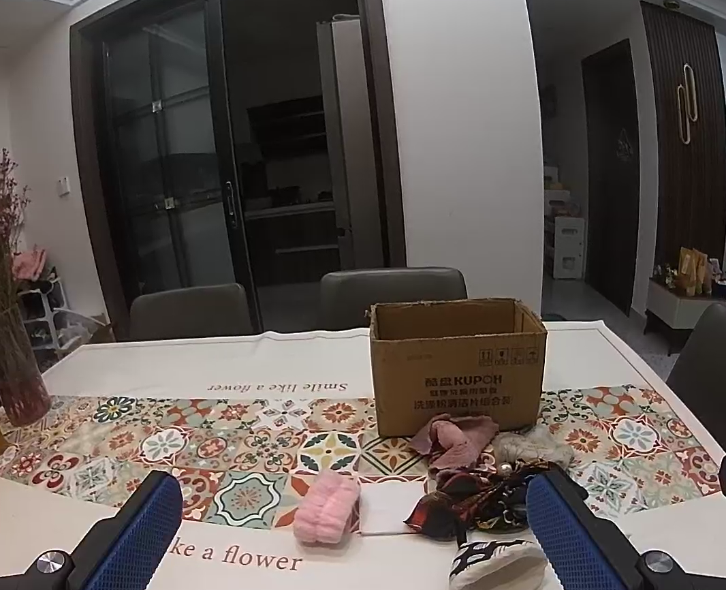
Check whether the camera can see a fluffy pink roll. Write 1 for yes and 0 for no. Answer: 1
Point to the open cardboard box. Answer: (458, 366)
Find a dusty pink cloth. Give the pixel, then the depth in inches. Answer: (455, 441), 18.9 inches
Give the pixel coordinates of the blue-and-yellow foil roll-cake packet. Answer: This photo doesn't show any blue-and-yellow foil roll-cake packet.
